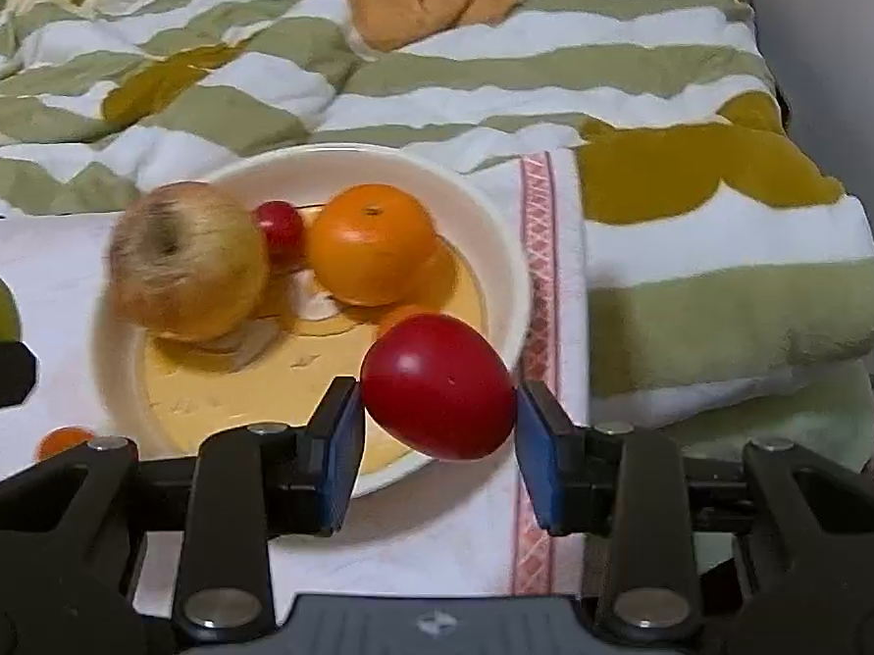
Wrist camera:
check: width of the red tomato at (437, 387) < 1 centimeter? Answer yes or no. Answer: No.
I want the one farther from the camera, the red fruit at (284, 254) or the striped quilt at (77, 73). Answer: The striped quilt.
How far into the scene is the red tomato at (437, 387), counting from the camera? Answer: 13.5 centimeters.
